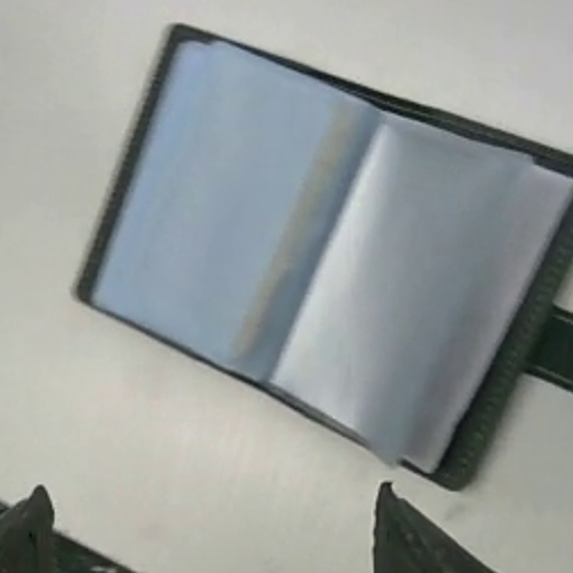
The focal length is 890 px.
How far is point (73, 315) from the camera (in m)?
0.338
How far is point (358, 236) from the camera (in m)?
0.280
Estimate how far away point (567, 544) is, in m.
0.265
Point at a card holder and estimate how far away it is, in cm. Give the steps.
Location: (356, 247)
Opposite edges: (333, 427), (443, 113)
Span in pixels = √((443 − 333)² + (427 − 113)²) = 333 px
Physical span ≈ 10.3 cm
Depth = focal length × physical span / span in pixels = 890 × 10.3 / 333 = 27.5 cm
